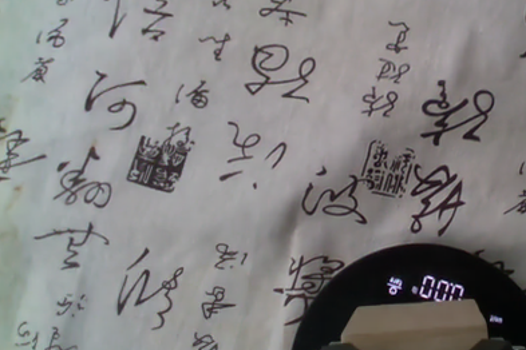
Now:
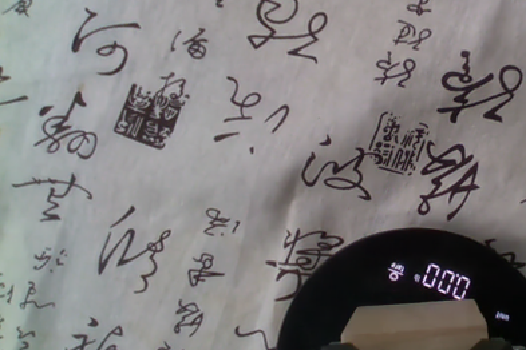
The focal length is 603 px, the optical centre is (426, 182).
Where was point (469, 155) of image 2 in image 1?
[453, 174]
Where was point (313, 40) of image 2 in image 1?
[304, 83]
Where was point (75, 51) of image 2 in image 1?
[88, 110]
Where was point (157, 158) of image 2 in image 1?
[167, 201]
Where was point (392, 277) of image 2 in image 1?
[392, 291]
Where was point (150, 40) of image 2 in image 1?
[156, 95]
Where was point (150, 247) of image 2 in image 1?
[165, 285]
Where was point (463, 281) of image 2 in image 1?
[457, 289]
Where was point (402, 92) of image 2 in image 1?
[387, 122]
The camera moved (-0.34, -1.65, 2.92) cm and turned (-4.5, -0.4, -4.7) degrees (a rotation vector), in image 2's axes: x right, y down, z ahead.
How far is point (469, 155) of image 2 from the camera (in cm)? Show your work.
In image 1: (453, 174)
Lens distortion: small
Corrected for the turn = (453, 174) rotated by (4.5, 0.4, 4.7) degrees = (460, 129)
Parallax in y = 129 - 155 = -26 px
Pixels from centre = 129 - 182 = -53 px
Depth = (focal length * move down - pixels from centre * move ahead) / parallax = (603 * (-1.65) - (-53) * 2.92) / (-26) = (-994.95 - (-154.76)) / (-26) = -840.19 / (-26) = 32.3 cm
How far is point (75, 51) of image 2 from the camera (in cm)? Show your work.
In image 1: (88, 110)
Lens distortion: small
Corrected for the turn = (88, 110) rotated by (4.5, 0.4, 4.7) degrees = (98, 34)
Parallax in x = 98 - 75 = 23 px
Pixels from centre = 98 - 426 = -328 px
Depth = (focal length * move right - pixels from centre * move ahead) / parallax = (603 * (-0.34) - (-328) * 2.92) / 23 = (-205.02 - (-957.76)) / 23 = 752.74 / 23 = 32.7 cm
